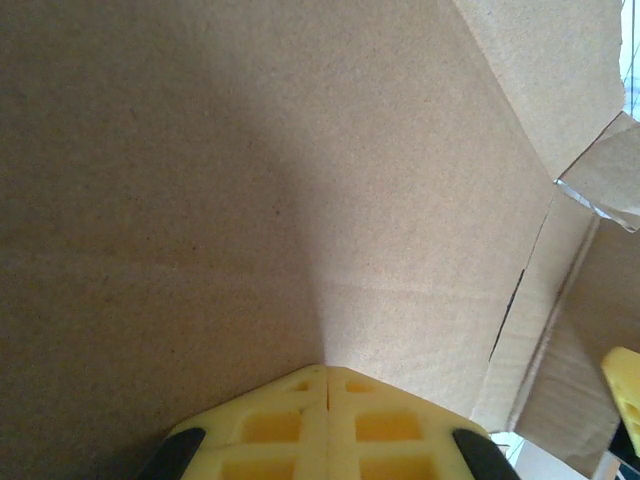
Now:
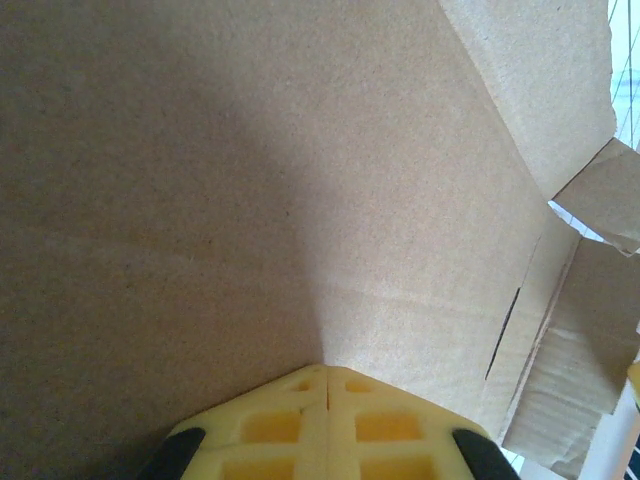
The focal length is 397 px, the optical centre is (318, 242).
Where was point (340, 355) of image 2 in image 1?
[339, 350]
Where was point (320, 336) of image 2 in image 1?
[316, 335]
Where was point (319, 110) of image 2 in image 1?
[308, 101]
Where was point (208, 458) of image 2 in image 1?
on the gripper
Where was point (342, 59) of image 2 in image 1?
[332, 45]
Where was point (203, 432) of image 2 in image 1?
on the gripper
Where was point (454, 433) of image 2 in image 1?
on the gripper
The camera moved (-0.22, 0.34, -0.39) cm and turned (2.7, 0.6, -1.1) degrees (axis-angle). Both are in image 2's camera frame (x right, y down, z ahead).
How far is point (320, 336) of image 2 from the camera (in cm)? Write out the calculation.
In image 1: (316, 335)
Lens distortion: small
Without the rotation = (316, 335) rotated by (-2.7, -0.6, 1.1) degrees = (310, 355)
Disparity in y = 355 − 336 = 19 px
Pixels from centre = 355 − 242 = 113 px
Depth = (focal length × move down − pixels from centre × move ahead) ÷ disparity = (397 × 0.34 − 113 × (-0.39)) ÷ 19 = (134.98 − (-44.07)) ÷ 19 = 179.05 ÷ 19 = 9.4 cm
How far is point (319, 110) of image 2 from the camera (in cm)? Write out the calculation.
In image 1: (308, 101)
Lens distortion: small
Without the rotation = (308, 101) rotated by (-2.7, -0.6, 1.1) degrees = (307, 121)
Disparity in x = 307 − 319 = -12 px
Pixels from centre = 307 − 318 = -11 px
Depth = (focal length × move right − pixels from centre × move ahead) ÷ disparity = (397 × (-0.22) − (-11) × (-0.39)) ÷ (-12) = (-87.34 − 4.29) ÷ (-12) = -91.63 ÷ (-12) = 7.6 cm
